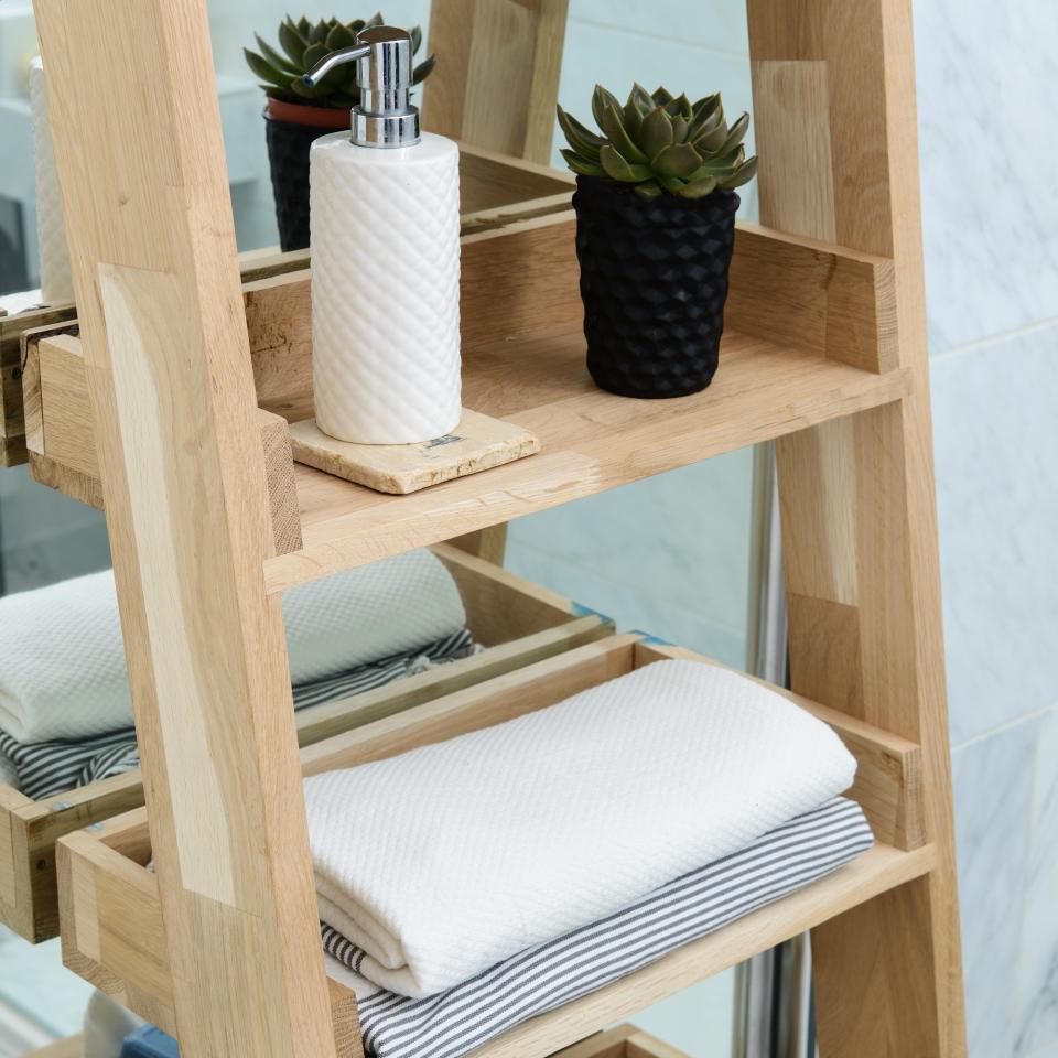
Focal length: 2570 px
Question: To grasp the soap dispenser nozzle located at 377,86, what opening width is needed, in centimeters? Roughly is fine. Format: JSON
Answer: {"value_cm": 5}

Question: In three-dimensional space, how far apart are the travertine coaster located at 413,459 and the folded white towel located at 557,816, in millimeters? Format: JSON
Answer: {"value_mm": 202}

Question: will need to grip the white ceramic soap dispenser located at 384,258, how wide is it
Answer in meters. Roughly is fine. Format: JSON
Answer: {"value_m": 0.06}

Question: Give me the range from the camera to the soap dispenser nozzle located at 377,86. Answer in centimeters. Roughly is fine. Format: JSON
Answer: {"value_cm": 112}

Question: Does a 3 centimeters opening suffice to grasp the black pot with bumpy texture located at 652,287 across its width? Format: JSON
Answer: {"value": false}

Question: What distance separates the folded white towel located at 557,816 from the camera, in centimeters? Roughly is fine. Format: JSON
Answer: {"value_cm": 123}

